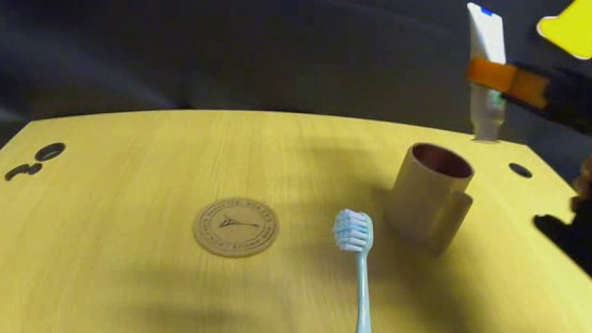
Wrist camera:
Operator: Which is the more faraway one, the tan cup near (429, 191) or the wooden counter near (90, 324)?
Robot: the tan cup
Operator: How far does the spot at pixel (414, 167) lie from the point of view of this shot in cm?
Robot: approximately 33.4 cm
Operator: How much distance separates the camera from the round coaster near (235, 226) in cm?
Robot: approximately 34.7 cm
